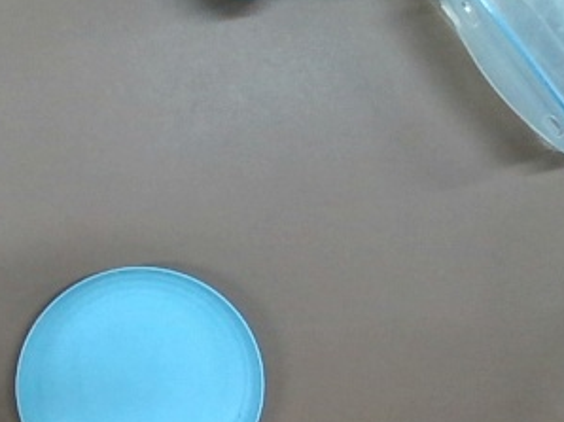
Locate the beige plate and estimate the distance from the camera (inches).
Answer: I can't see the beige plate here.
Where in the image do you see a blue plate, and how far from the camera (in inches)?
Answer: (141, 386), 22.9 in
